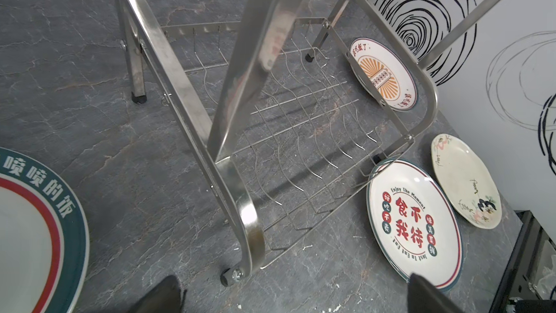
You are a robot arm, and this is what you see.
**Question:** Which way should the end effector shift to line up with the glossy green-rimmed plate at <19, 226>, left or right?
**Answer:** left

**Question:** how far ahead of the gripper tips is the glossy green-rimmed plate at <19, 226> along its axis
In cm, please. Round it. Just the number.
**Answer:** 9

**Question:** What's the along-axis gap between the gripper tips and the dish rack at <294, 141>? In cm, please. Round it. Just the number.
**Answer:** 28

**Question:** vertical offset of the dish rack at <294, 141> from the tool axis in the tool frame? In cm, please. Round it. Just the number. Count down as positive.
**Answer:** 8

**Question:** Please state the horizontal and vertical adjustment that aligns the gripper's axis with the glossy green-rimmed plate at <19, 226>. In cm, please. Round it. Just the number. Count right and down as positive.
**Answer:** [-23, 6]

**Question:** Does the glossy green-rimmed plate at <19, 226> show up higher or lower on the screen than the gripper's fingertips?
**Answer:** higher

